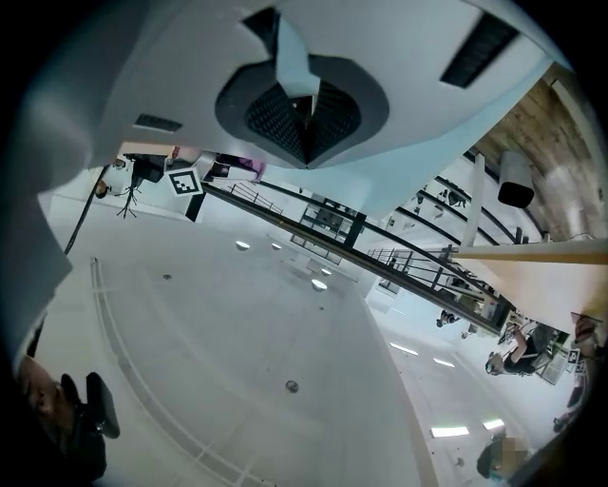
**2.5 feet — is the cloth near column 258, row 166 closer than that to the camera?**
yes

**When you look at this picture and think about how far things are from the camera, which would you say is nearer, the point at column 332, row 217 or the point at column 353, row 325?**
the point at column 353, row 325

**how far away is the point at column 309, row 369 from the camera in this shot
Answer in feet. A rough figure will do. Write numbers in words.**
eight feet

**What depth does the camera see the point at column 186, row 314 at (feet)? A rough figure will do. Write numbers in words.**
seven feet

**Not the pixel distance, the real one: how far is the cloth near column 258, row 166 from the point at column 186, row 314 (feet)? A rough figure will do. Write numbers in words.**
ten feet

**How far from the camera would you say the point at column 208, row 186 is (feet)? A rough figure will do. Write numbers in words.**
four feet

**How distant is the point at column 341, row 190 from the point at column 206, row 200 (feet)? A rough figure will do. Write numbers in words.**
eighteen feet

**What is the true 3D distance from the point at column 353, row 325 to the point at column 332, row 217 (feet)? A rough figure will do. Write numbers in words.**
eighteen feet

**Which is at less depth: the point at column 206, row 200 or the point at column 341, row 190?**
the point at column 341, row 190

